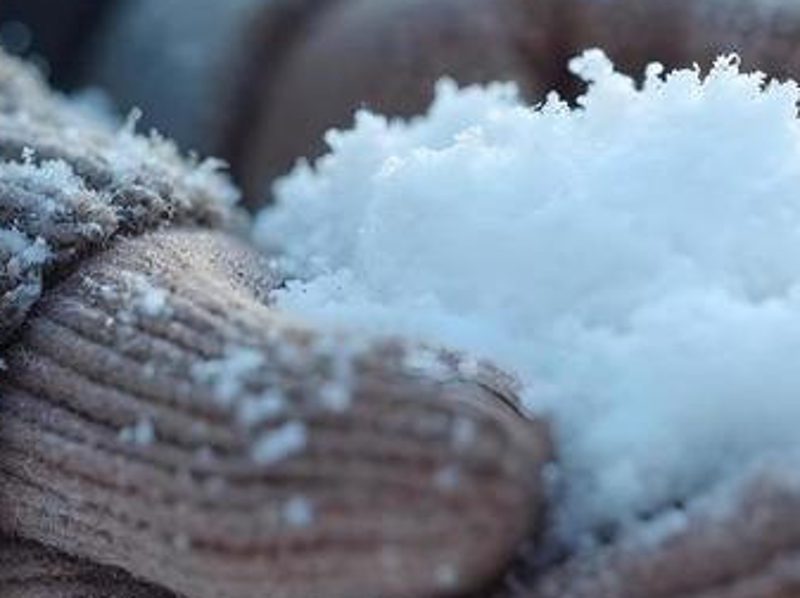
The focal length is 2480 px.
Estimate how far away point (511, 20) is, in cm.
47.5
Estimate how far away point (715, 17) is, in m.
0.452
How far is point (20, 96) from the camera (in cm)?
42.9
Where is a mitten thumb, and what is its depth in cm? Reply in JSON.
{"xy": [250, 440], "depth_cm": 33.8}
